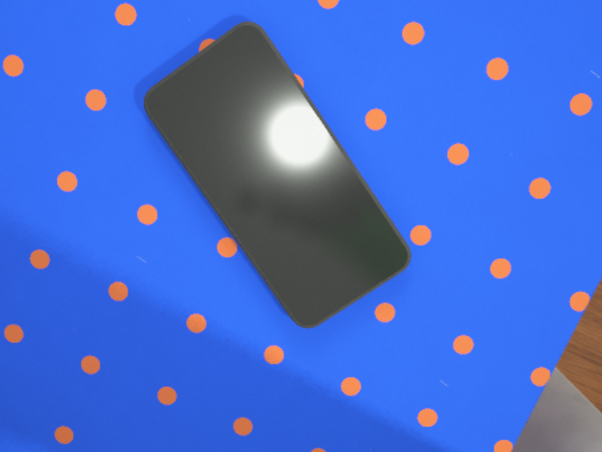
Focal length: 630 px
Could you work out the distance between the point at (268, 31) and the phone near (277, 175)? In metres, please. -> About 0.070 m apart.
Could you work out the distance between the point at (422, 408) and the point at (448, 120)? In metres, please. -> About 0.152 m apart.
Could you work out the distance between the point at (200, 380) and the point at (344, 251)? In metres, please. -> About 0.106 m apart.
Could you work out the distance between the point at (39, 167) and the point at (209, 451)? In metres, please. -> About 0.178 m apart.
